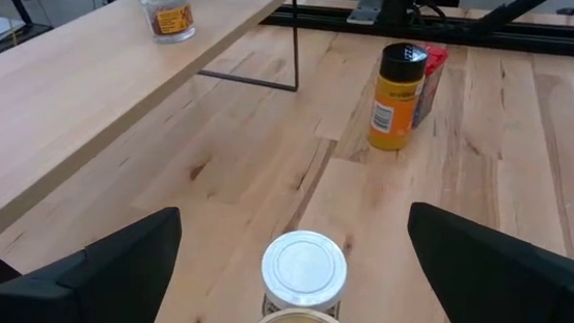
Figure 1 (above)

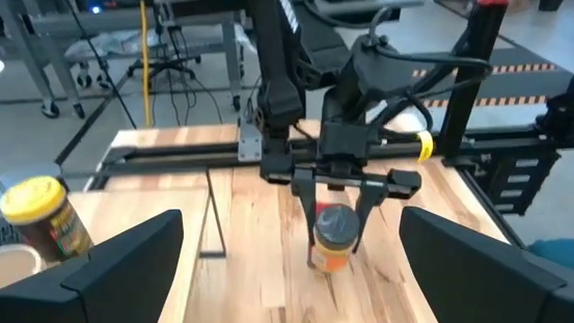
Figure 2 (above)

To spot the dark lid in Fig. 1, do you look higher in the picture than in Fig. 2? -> Yes
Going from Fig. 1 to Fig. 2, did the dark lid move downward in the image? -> Yes
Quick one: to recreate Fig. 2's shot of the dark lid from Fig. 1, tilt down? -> No
